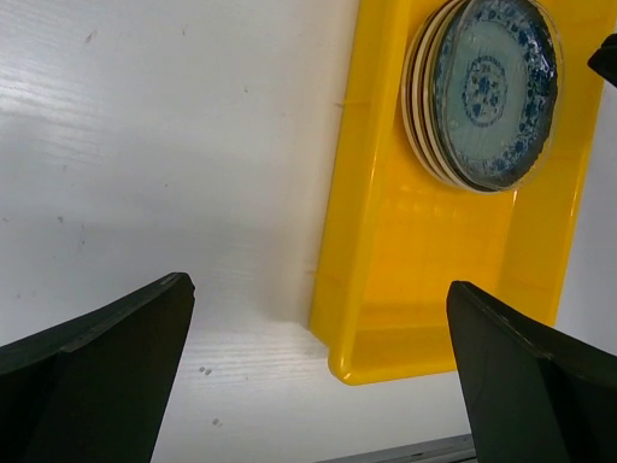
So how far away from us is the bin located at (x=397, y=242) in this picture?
approximately 38.6 centimeters
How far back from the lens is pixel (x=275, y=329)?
approximately 34.3 centimeters
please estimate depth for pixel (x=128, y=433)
approximately 11.0 centimeters
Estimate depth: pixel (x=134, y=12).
approximately 26.2 centimeters
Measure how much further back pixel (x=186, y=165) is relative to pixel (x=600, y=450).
approximately 23.0 centimeters
